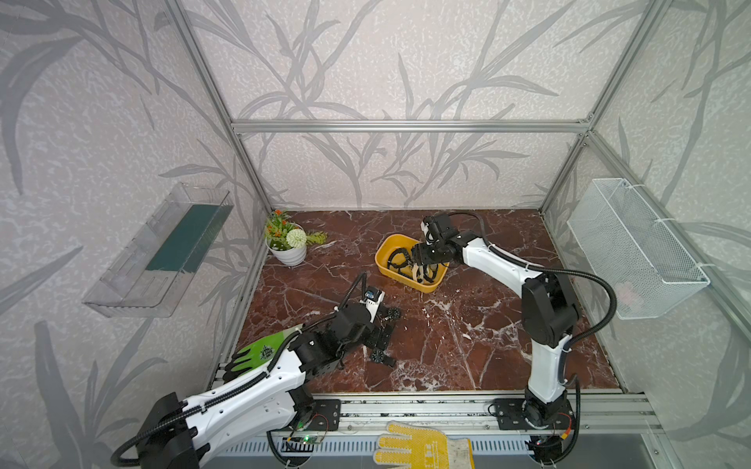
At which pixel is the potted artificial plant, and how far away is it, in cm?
(286, 240), 94.1 cm
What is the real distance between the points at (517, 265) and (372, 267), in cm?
58.3
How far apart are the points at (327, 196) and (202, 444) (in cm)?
92.3
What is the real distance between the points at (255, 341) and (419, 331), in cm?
50.0
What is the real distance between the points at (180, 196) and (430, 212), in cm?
86.5
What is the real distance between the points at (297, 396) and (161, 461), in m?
0.286
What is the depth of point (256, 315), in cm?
93.7
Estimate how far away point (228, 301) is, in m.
0.983
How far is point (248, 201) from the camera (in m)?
1.123
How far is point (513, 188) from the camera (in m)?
1.205
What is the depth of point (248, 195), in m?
1.119
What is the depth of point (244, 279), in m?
1.073
